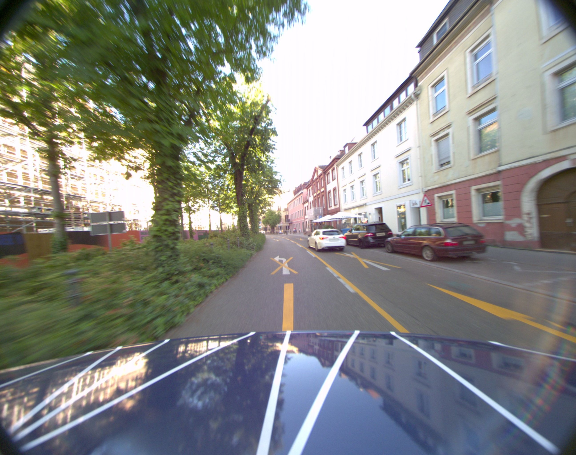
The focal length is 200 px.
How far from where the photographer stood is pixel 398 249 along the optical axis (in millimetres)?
9817

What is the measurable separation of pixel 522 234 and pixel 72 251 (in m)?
19.4

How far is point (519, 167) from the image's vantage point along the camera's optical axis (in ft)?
26.9

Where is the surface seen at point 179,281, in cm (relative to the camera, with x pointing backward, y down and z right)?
(-447, 113, -243)

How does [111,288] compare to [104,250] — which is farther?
[104,250]

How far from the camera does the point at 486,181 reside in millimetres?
9751

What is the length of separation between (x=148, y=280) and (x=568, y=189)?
44.0 feet

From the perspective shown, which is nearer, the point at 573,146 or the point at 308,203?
the point at 573,146

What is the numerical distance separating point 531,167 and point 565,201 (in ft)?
5.28

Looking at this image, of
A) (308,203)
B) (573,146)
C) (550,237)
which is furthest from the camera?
(308,203)

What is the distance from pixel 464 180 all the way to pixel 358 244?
6.68m

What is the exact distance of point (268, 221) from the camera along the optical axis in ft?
238

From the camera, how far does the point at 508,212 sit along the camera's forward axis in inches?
346

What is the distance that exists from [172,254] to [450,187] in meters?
14.4

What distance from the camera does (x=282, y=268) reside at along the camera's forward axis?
857cm

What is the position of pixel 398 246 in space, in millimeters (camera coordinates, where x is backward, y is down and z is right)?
(-9771, 828, 5292)

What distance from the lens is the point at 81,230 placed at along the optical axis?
16576 millimetres

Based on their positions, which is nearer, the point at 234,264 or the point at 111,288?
the point at 111,288

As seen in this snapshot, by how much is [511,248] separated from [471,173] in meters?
4.06

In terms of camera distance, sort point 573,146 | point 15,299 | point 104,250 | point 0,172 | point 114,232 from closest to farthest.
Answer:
1. point 15,299
2. point 573,146
3. point 114,232
4. point 104,250
5. point 0,172

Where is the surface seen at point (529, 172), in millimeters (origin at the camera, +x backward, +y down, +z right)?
(-7936, -2224, 9412)

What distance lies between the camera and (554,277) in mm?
5380

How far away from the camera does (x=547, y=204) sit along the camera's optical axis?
763 cm
